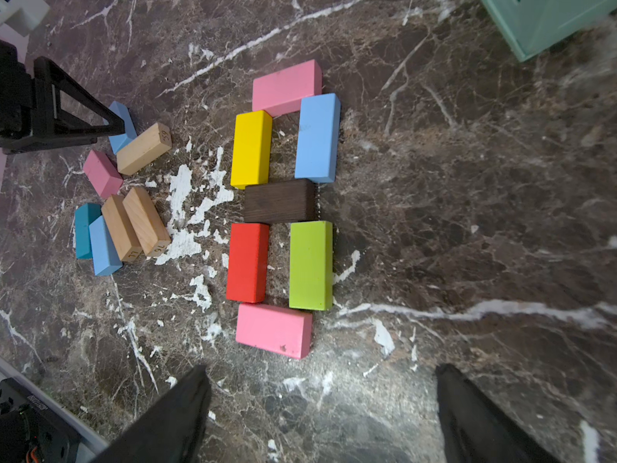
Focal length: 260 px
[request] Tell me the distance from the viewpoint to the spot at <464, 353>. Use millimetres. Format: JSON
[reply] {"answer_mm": 154}
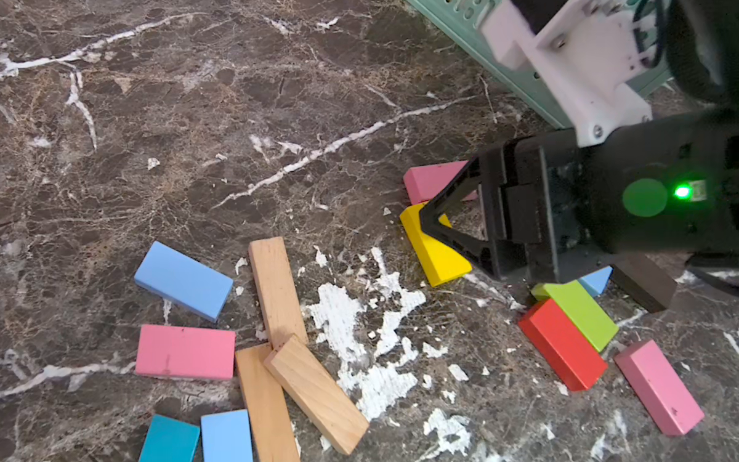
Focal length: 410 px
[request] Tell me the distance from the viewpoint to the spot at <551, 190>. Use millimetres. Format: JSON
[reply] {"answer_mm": 209}
